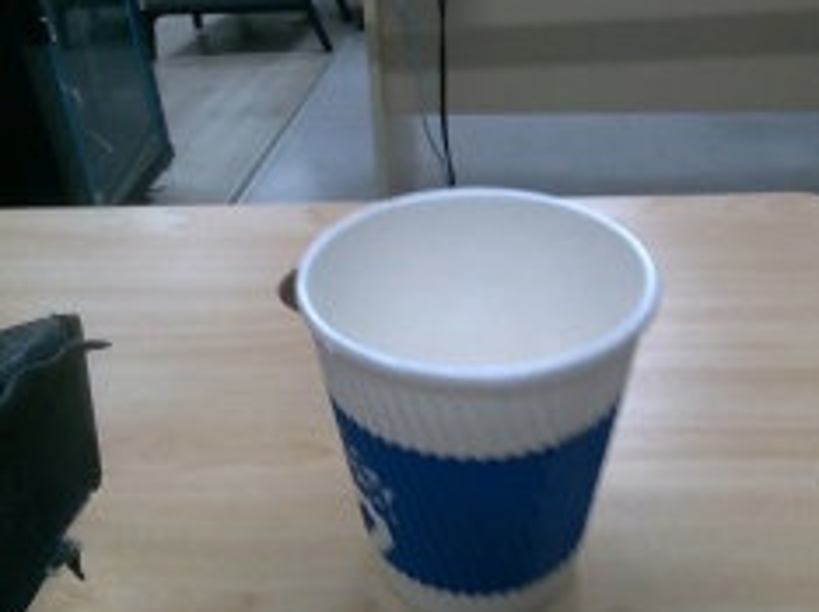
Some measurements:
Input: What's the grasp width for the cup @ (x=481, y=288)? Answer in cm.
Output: Approximately 6 cm.
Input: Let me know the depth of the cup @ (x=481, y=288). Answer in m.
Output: Close to 0.21 m.
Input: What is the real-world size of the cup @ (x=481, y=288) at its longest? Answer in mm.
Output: 102 mm or so.
